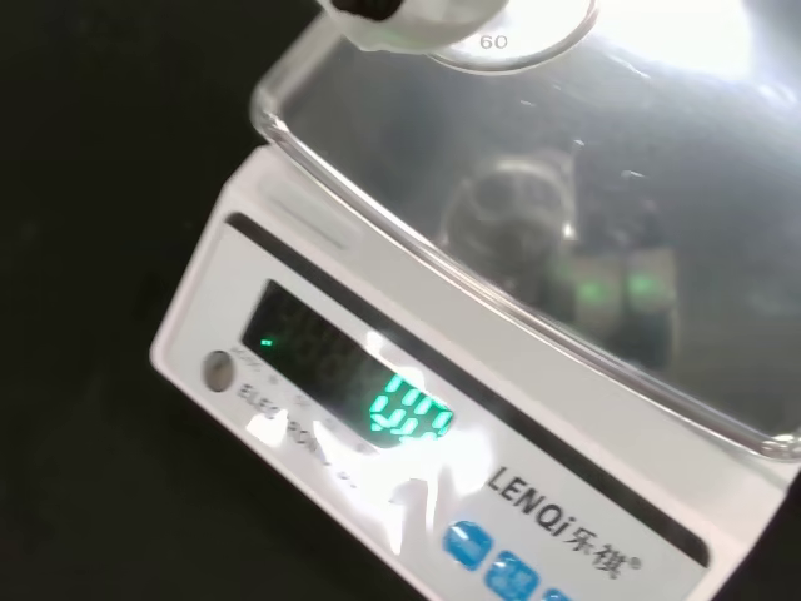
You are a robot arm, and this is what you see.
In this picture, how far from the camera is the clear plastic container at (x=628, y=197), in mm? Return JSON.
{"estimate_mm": 215}
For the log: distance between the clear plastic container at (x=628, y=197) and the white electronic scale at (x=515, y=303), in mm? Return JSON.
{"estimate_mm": 46}
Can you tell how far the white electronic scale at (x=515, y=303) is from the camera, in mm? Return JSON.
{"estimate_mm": 206}
